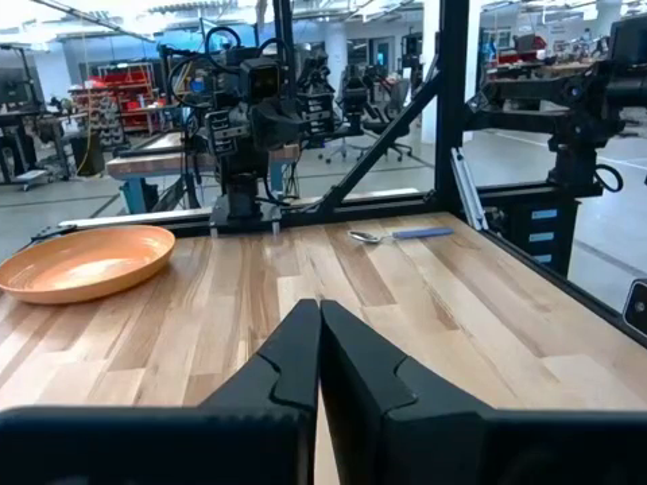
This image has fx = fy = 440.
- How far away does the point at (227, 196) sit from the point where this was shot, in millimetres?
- 773 millimetres
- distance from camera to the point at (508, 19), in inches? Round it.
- 188 inches
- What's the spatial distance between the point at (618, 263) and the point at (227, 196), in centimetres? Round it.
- 257 centimetres
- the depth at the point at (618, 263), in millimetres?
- 2576 millimetres
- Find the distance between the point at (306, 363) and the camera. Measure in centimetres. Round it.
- 7 centimetres
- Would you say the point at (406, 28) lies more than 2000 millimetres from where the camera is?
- yes
